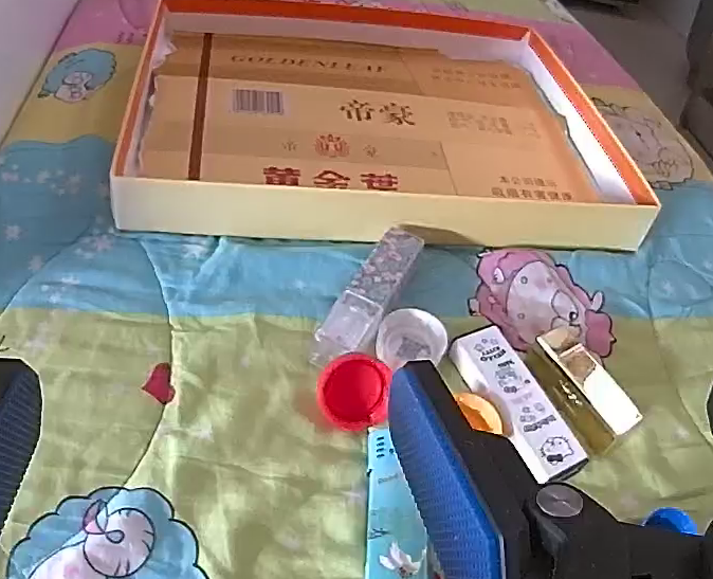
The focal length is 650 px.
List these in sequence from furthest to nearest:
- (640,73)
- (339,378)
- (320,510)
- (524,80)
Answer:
(640,73) → (524,80) → (339,378) → (320,510)

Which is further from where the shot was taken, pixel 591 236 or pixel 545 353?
pixel 591 236

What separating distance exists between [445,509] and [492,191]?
0.306m

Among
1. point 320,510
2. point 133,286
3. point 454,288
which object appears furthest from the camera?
point 454,288

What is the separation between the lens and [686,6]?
2.091 meters

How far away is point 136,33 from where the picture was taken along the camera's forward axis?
1.488 feet

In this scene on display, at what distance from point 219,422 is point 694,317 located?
0.867 ft

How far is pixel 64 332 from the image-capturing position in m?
0.258

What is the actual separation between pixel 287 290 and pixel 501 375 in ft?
0.343

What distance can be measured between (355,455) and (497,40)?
14.79 inches

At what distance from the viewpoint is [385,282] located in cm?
29.2

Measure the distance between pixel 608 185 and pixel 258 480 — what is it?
0.941 ft

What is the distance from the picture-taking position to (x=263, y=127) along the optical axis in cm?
37.7

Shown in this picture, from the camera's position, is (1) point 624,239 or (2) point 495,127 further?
(2) point 495,127

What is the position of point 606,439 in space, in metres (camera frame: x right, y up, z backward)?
(0.114, -0.069, -0.273)

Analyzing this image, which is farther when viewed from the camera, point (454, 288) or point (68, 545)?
point (454, 288)

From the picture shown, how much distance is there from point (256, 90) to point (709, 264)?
314 millimetres

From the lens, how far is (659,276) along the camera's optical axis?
357mm

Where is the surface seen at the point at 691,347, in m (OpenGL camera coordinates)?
(0.183, -0.036, -0.322)

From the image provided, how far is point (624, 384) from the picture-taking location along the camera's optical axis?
0.296 m

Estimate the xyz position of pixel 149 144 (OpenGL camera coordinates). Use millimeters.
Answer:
(-117, 82, -352)

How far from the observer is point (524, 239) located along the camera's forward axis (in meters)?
0.344

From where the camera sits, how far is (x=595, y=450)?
0.880 feet
